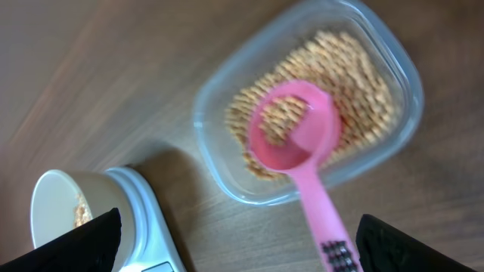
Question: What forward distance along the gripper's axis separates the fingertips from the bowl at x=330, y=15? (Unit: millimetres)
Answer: 113 millimetres

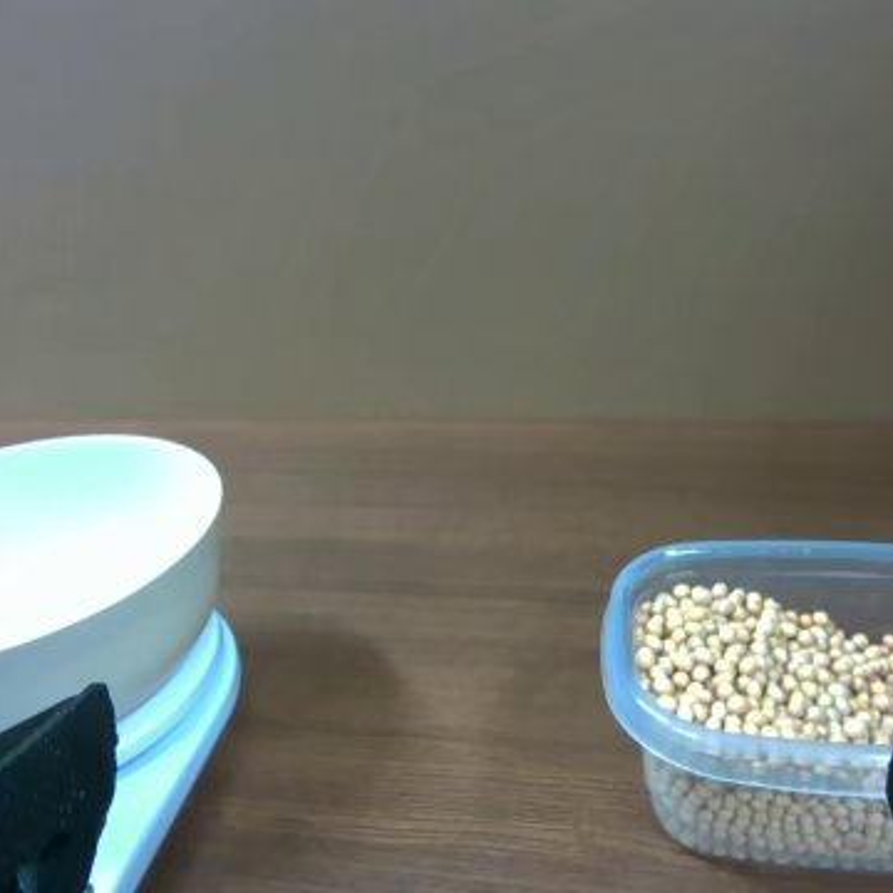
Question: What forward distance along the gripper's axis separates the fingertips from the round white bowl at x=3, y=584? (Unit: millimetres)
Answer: 235 millimetres

